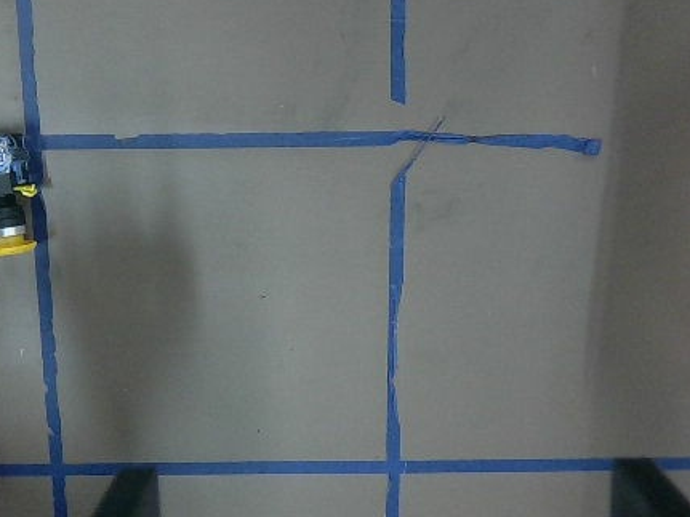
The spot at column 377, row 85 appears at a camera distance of 48 cm.
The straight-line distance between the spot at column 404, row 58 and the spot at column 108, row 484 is 36 cm.
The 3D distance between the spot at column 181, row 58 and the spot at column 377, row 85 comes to 13 cm.
